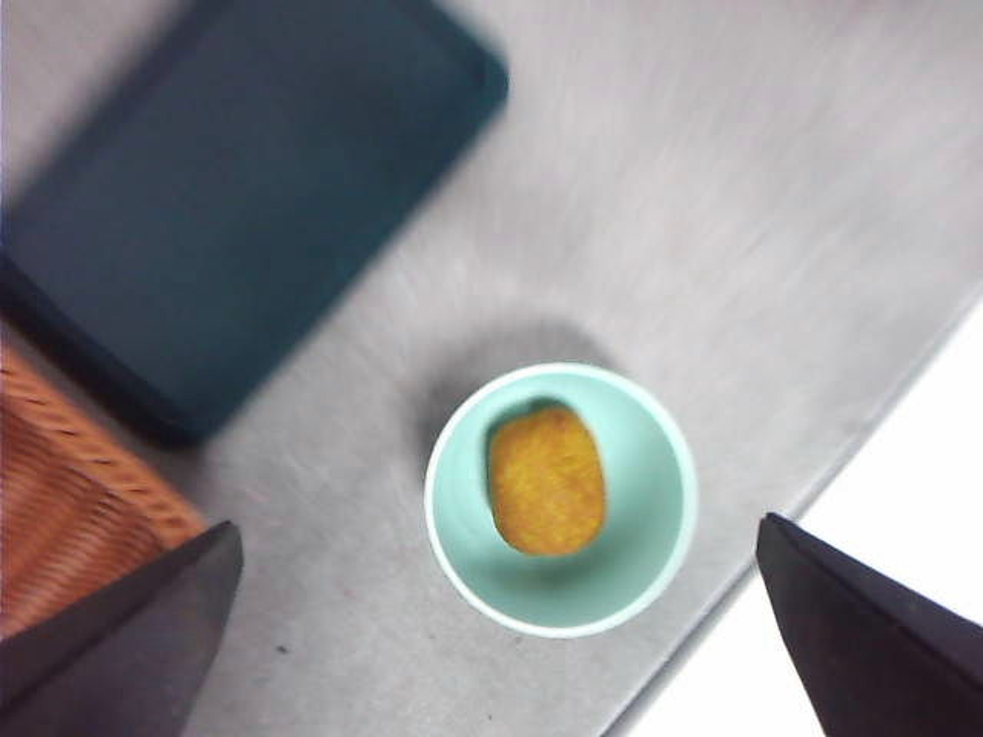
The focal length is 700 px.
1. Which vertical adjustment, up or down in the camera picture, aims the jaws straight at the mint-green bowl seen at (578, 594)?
down
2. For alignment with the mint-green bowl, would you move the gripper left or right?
right
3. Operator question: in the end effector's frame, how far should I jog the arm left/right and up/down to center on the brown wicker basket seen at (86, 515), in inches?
left: 8.4 inches / down: 4.8 inches
